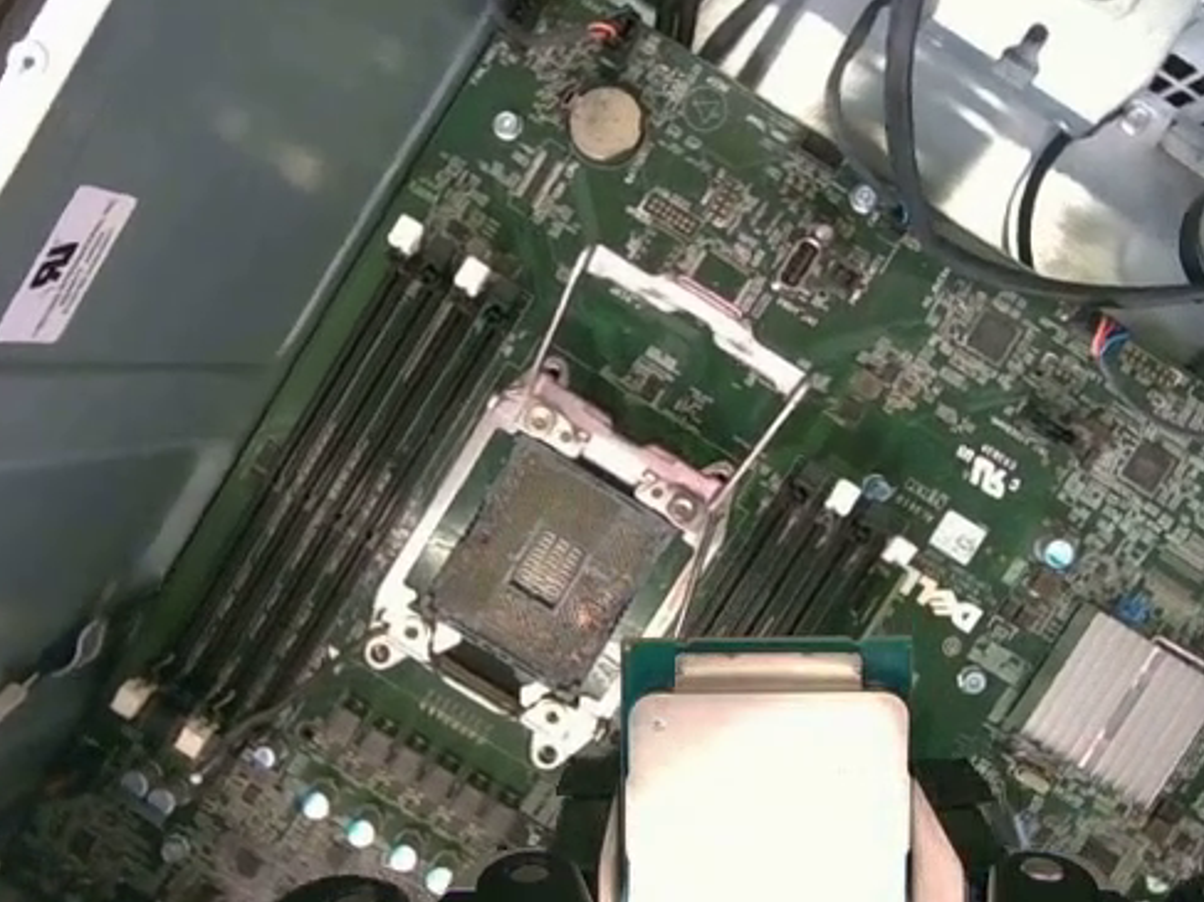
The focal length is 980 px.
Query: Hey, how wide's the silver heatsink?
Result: roughly 4.7 cm
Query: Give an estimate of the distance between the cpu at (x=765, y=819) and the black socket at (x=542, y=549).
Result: They're about 14.8 cm apart.
